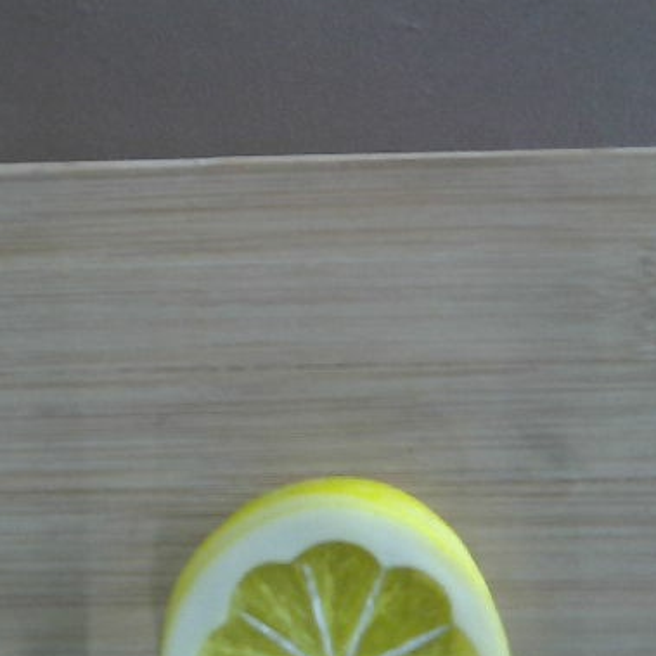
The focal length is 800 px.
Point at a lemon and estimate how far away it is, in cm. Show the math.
Location: (334, 578)
Edge pixels: (179, 578), (482, 578)
Apparent span = 482 - 179 = 303 px
Real span ~ 5.3 cm
Distance = focal length * real span / apparent span = 800 * 5.3 / 303 = 14.0 cm
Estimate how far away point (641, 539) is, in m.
0.154
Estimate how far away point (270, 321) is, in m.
0.159
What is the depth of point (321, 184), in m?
0.162
